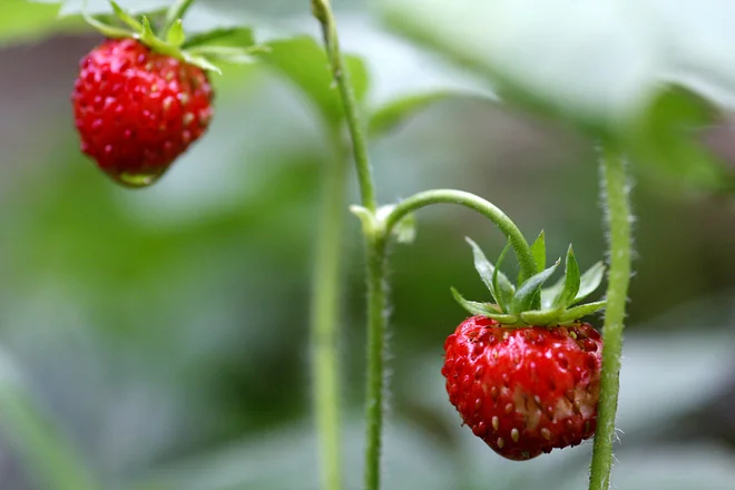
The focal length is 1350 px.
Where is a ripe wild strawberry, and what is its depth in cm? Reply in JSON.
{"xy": [528, 359], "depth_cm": 10.8}
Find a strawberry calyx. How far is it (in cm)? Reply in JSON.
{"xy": [533, 291], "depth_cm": 10.8}
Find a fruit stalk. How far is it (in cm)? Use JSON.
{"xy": [472, 205], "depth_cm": 10.9}
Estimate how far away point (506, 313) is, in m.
0.11
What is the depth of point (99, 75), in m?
0.12
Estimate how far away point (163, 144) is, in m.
0.12
